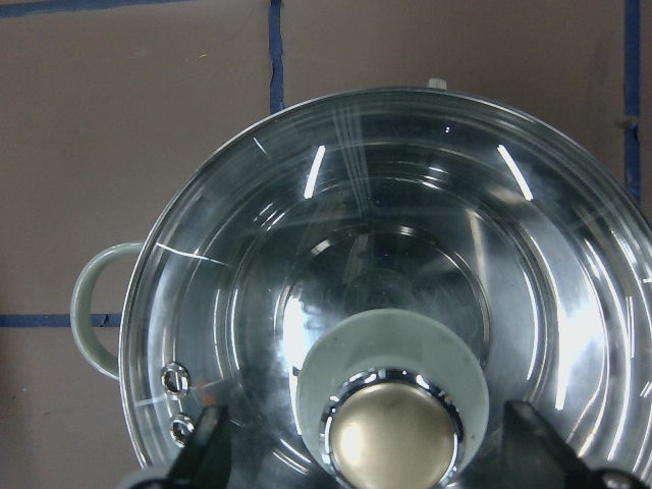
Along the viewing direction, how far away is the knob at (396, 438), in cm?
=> 14
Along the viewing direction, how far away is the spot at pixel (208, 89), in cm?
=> 34
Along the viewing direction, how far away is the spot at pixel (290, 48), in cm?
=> 33
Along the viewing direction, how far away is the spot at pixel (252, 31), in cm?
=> 34
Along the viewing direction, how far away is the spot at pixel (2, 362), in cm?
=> 37
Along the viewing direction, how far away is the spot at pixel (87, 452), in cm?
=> 36
